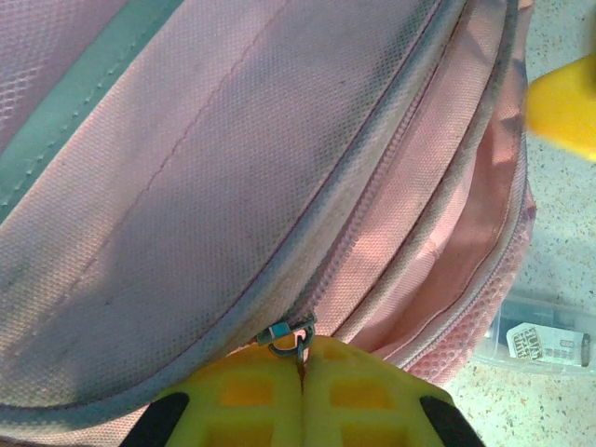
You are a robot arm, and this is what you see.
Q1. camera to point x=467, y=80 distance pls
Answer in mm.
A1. 112 mm

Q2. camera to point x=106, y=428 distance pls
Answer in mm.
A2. 70 mm

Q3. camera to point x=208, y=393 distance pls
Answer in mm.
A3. 63 mm

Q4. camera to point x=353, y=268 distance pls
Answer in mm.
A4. 98 mm

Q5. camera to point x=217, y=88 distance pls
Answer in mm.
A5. 79 mm

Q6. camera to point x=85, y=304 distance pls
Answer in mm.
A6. 66 mm

